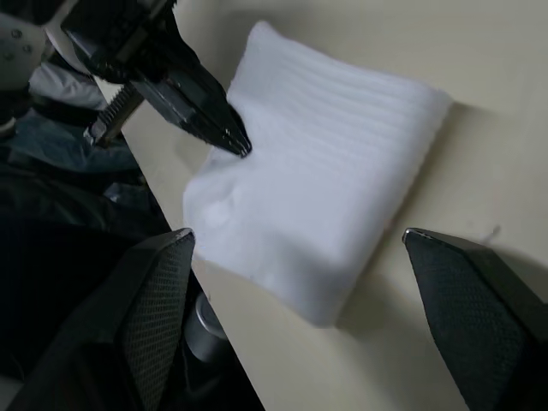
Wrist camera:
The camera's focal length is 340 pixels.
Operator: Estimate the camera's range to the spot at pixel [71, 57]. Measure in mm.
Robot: I'd estimate 167 millimetres.
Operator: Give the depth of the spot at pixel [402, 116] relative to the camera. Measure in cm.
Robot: Somewhere near 11.0 centimetres.
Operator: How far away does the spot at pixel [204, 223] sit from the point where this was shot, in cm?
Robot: Somewhere near 16.9 centimetres.
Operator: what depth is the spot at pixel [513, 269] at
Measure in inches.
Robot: About 3.3 inches.
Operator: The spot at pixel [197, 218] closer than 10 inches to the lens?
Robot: yes
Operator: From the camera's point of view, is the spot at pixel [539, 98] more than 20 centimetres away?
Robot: no
